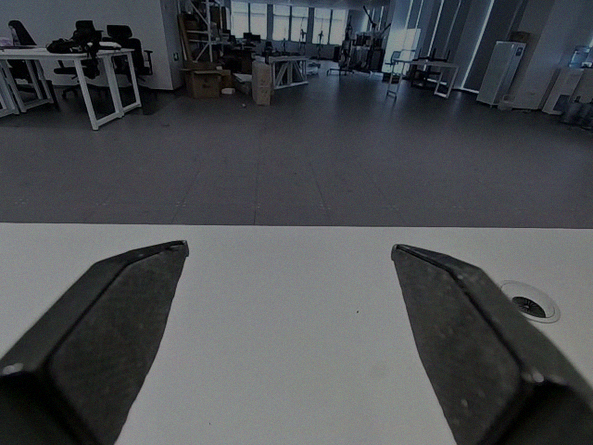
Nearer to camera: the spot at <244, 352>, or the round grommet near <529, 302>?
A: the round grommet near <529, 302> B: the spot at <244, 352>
B
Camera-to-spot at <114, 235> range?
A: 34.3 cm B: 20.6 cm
A
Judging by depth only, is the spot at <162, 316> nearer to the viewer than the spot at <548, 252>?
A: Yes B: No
A
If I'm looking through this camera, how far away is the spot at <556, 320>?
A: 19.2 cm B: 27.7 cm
B
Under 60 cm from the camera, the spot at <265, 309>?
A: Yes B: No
A
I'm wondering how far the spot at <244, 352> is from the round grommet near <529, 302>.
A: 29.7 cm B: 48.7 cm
A
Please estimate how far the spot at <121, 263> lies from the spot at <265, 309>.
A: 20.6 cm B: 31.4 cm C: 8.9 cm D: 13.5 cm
A
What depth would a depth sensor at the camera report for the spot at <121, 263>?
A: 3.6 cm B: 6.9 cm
B
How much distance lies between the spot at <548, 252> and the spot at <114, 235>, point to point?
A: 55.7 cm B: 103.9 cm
A
